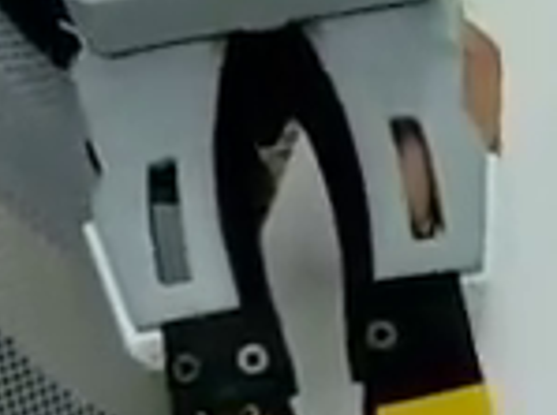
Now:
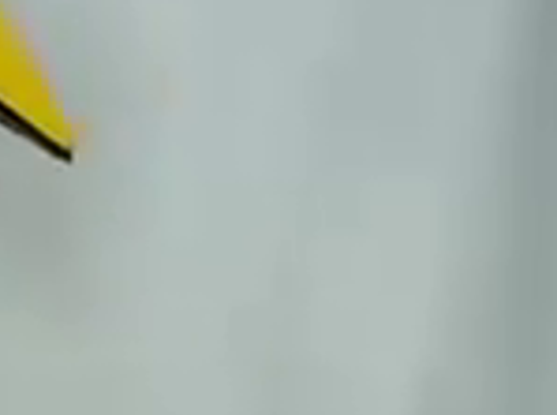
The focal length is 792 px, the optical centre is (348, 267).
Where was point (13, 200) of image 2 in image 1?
[556, 264]
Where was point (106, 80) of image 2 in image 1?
out of view
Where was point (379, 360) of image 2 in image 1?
out of view
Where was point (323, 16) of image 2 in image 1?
out of view
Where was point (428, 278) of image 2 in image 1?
out of view
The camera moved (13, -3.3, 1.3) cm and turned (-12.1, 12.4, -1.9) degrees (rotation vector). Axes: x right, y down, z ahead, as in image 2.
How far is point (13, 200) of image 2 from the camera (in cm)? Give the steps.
Same point in image 1: (556, 264)
Lens distortion: too large to triangulate
Estimated depth: about 25.6 cm
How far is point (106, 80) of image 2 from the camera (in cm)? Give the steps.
Same point in image 1: out of view, so can't triangulate
Estimated depth: about 27.4 cm
